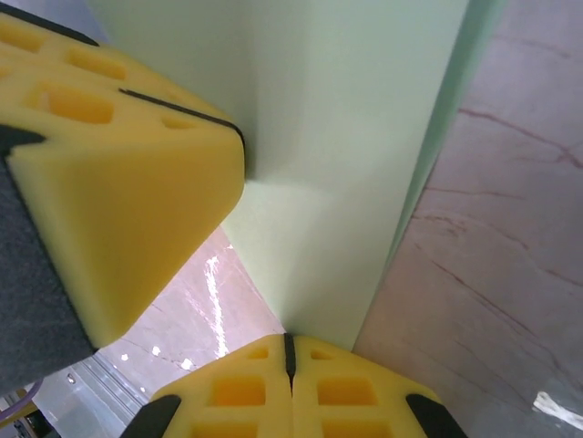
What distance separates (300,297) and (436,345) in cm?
3.1

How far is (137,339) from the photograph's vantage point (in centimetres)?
17.1

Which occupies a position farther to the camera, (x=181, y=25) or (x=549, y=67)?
(x=181, y=25)

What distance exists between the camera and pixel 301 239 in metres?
0.08

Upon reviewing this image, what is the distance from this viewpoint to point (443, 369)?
6.8 centimetres

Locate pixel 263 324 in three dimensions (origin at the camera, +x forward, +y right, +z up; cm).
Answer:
(9.9, -0.6, -2.9)

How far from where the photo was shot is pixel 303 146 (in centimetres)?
6.5

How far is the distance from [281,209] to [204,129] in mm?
24

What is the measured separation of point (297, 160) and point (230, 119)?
0.057 feet

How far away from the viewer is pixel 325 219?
6.9 centimetres

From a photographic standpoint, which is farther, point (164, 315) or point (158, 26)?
point (164, 315)

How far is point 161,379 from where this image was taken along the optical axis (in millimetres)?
175

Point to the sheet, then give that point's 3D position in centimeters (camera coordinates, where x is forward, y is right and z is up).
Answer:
[355,137], at (5.8, 1.1, 1.3)

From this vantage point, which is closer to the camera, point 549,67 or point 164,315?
point 549,67

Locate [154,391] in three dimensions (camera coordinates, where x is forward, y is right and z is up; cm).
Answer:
(19.2, -7.2, -9.2)

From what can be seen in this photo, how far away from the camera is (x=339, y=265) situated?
7.2 centimetres

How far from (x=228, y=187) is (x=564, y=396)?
0.07 m

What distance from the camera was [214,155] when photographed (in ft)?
0.20
